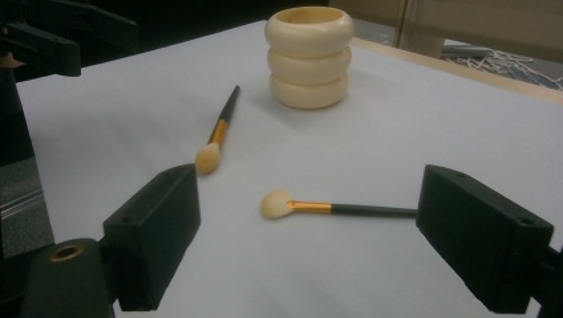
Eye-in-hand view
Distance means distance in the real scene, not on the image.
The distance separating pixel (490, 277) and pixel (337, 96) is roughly thirty-one centimetres.
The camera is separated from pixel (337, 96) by thirty-five centimetres.
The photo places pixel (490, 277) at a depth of seven centimetres.
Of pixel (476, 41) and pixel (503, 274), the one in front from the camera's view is pixel (503, 274).
